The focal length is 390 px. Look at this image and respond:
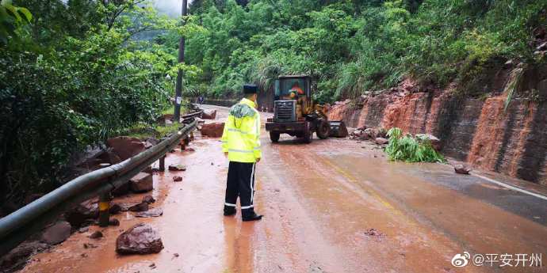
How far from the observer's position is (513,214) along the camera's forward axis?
5777 mm

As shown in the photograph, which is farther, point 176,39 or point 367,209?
point 176,39

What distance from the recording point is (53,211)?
3.46 m

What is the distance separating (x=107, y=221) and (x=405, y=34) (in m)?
21.5

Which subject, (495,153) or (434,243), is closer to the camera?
(434,243)

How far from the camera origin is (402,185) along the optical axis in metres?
7.71

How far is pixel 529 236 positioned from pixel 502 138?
5.89 meters

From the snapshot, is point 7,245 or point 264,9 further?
point 264,9

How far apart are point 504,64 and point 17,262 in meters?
12.5

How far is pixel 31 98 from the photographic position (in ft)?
19.5

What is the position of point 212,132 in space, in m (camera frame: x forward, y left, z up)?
(16.88, 2.66, 0.17)

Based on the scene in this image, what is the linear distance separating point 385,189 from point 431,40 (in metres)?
11.5

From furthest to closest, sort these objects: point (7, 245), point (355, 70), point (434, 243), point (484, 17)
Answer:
point (355, 70) → point (484, 17) → point (434, 243) → point (7, 245)

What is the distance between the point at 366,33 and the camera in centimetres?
2984

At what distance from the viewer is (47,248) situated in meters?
4.11

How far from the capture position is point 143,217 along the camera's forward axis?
17.4ft

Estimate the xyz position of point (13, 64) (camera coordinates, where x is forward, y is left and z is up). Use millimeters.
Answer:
(6020, 4014, 1115)

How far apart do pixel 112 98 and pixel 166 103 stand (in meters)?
8.19

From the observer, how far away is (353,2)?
37750 millimetres

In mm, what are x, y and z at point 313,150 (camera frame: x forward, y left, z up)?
(13227, -1360, -485)

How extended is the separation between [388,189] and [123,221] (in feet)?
15.3

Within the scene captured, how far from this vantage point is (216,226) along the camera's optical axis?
500cm

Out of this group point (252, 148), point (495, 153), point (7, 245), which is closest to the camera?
point (7, 245)
